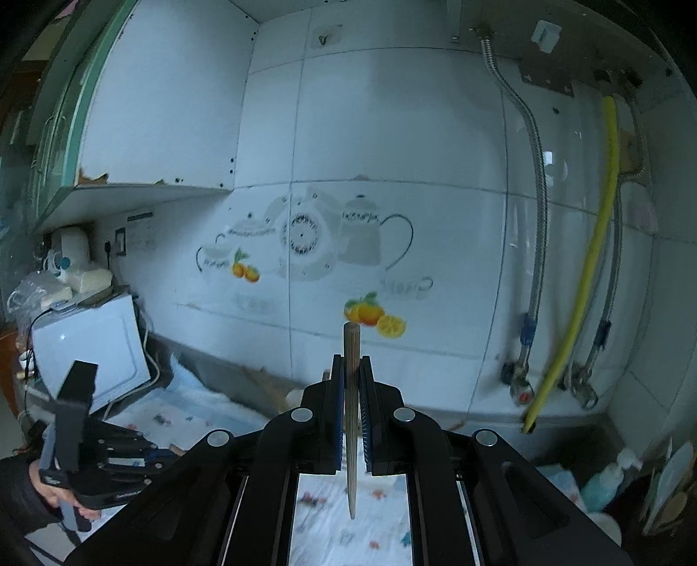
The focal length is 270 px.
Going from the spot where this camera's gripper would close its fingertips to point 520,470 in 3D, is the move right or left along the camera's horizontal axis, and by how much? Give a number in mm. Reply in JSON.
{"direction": "right", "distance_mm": 43}

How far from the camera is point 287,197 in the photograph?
0.409 meters

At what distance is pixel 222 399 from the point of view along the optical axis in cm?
51.6

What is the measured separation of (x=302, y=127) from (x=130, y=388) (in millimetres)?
724

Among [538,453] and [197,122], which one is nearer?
[197,122]

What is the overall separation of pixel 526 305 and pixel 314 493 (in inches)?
17.44

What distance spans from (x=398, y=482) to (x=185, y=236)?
25.22 inches

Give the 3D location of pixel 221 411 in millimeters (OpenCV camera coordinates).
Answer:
(-275, 253, 502)

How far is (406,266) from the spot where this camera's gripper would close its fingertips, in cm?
27.6

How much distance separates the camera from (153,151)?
0.253m

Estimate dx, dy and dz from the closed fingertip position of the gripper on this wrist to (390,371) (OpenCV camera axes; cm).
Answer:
(7.0, 8.8, 29.9)

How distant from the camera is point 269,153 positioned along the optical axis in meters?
0.399

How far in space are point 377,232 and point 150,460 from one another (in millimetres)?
405

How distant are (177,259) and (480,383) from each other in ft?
2.177

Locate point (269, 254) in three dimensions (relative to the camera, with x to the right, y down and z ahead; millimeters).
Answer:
(-133, -72, 443)

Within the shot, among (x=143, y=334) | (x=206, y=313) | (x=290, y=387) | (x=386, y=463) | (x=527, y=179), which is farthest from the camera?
(x=143, y=334)

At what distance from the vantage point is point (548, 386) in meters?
0.330

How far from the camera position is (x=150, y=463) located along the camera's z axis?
0.167 meters

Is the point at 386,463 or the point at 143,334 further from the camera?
the point at 143,334

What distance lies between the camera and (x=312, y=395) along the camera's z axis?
0.093 metres

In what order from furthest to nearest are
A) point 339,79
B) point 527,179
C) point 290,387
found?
1. point 290,387
2. point 339,79
3. point 527,179

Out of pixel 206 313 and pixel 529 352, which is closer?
pixel 529 352

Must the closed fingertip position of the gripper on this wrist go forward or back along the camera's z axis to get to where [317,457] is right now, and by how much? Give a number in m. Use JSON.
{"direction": "back", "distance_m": 0.064}

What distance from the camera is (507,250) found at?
329 mm

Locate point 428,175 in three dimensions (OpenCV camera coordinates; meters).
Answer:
(0.114, -0.169, 0.338)

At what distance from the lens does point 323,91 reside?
0.346 metres

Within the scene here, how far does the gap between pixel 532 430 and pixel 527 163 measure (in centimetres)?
43.6
